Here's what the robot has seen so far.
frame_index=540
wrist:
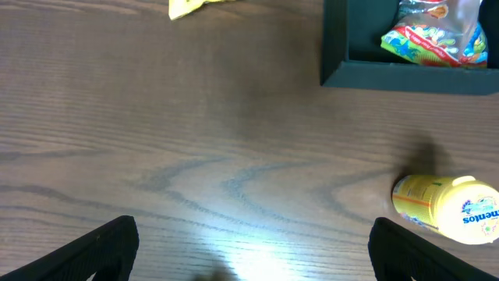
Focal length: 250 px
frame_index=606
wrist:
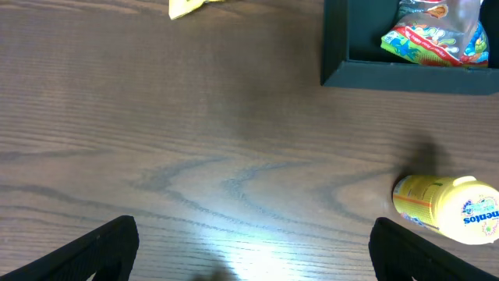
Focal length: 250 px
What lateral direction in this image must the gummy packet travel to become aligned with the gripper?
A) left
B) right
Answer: A
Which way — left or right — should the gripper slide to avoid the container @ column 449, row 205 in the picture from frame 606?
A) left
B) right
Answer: A
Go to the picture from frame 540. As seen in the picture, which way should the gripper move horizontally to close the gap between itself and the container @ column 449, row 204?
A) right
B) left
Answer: A
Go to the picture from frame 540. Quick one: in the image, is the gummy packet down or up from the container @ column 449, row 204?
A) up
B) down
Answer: A
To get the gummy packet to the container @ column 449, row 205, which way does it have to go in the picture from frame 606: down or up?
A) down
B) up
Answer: A
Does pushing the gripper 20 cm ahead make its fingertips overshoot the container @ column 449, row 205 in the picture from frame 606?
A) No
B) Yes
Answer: B
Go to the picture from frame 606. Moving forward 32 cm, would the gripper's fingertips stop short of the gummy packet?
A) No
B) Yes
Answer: A
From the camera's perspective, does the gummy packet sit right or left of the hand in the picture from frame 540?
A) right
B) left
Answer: A
